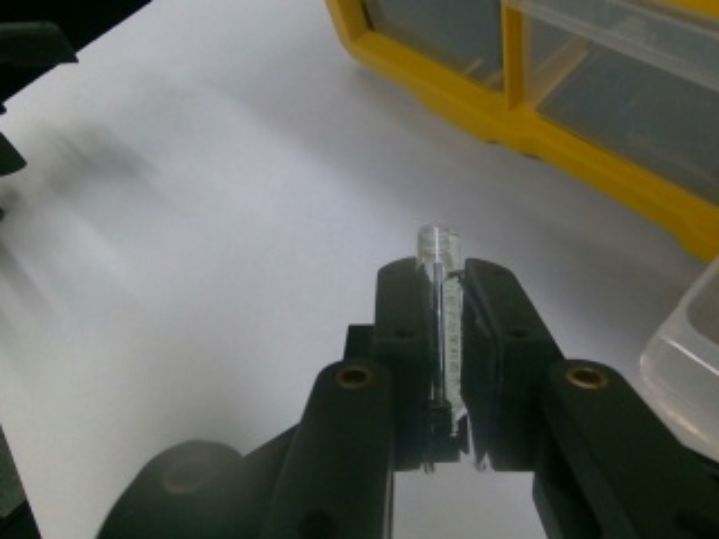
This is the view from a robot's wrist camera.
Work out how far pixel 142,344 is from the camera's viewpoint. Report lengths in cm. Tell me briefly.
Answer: Looks like 27.6 centimetres.
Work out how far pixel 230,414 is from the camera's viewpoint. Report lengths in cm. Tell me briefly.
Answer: Looks like 24.1 centimetres.
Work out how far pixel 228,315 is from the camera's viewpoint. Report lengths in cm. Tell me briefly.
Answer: Looks like 26.8 centimetres.
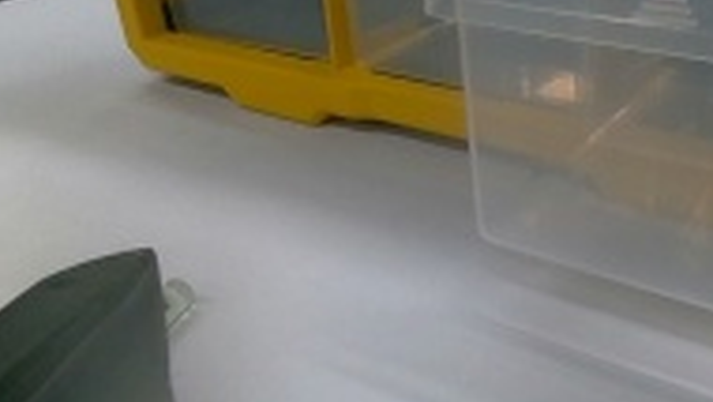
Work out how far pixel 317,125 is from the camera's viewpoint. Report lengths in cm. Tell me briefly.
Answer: Looks like 36.5 centimetres.
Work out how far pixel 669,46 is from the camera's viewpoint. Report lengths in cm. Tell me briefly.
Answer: Looks like 14.9 centimetres.
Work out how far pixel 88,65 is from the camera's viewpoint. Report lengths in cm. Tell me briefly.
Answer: Looks like 47.1 centimetres.
